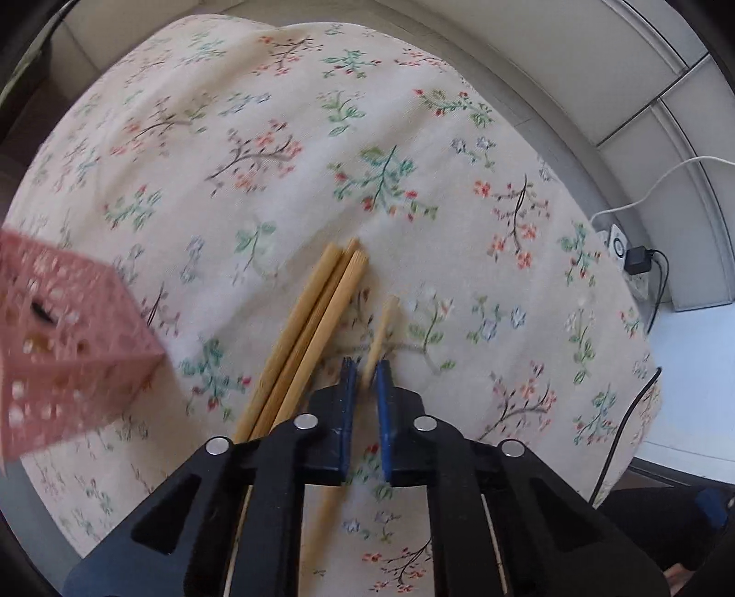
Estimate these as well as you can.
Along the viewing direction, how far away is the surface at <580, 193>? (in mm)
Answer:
Around 454 mm
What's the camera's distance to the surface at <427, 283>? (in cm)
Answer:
Around 13 cm
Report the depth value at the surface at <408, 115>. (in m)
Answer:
Around 0.14 m
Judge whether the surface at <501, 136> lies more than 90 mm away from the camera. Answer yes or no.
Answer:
Yes
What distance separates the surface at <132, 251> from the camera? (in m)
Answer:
Around 0.12 m
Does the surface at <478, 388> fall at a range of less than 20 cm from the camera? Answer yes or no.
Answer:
Yes
